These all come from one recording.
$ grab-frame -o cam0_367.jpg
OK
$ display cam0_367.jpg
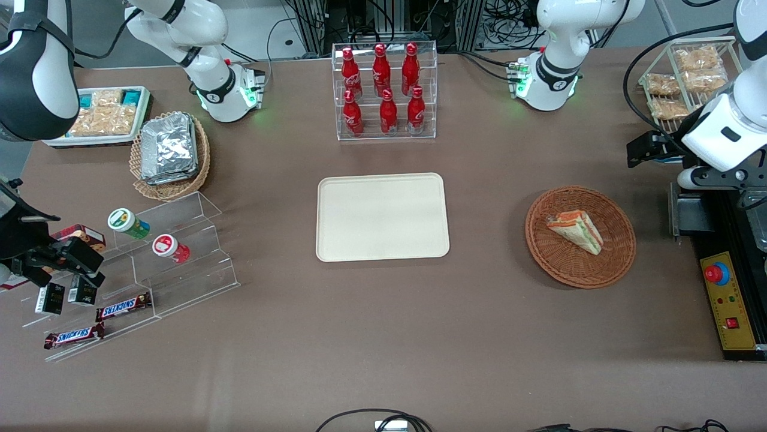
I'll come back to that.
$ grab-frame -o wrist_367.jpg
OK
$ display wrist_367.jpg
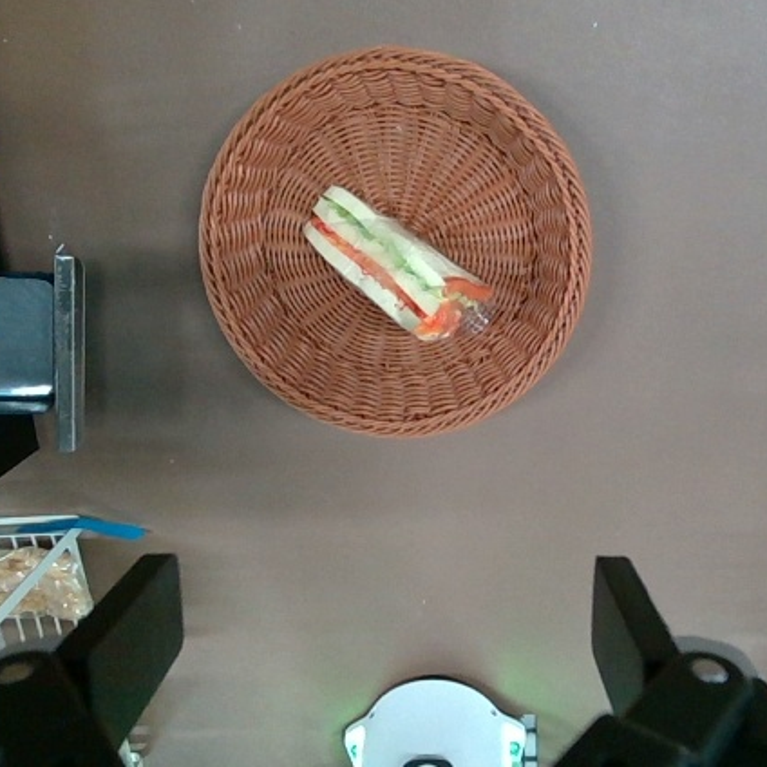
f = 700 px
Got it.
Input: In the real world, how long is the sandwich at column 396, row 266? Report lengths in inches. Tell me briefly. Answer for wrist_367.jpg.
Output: Somewhere around 6.4 inches.
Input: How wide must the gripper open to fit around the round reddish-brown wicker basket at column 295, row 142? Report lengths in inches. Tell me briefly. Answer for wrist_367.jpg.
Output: Roughly 11.5 inches.
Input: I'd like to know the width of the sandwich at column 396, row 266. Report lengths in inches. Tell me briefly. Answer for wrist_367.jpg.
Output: Around 2.1 inches, I'd say.
